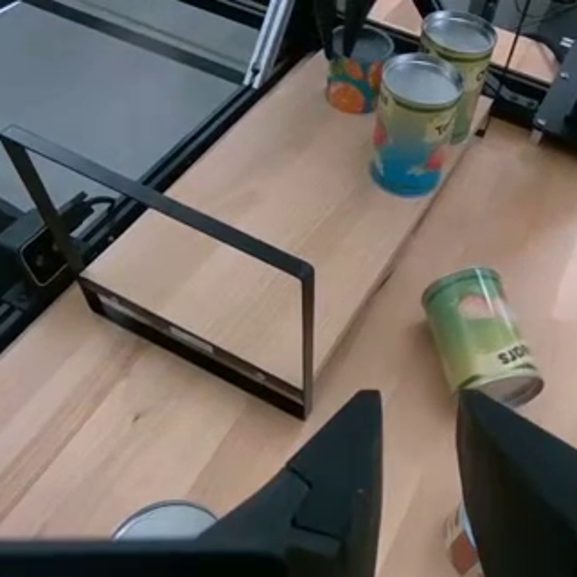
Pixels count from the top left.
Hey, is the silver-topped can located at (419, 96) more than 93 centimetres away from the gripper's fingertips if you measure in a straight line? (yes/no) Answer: No
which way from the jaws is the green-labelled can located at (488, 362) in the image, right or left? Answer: right
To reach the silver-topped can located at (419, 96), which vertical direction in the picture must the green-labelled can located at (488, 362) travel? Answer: up
